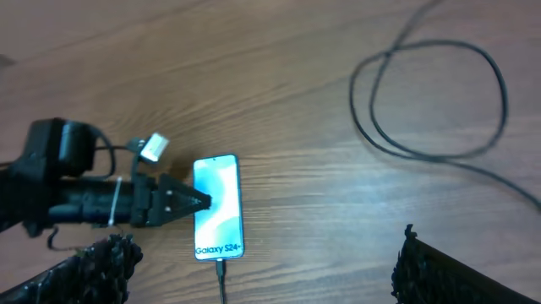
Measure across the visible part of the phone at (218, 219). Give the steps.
Real size ≈ 15.9 cm
Opposite edges: (218, 155), (219, 258)
Size in pixels = √((219 - 218)² + (258 - 155)²) = 103 px
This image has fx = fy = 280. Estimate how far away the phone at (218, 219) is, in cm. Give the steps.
Distance from the camera = focal length × real size / size in pixels = 280 × 15.9 / 103 = 43.2 cm
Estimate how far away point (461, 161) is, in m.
0.35
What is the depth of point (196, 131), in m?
0.50
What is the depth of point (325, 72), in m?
0.45
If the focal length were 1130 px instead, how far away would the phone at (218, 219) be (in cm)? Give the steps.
Distance from the camera = focal length × real size / size in pixels = 1130 × 15.9 / 103 = 174.4 cm
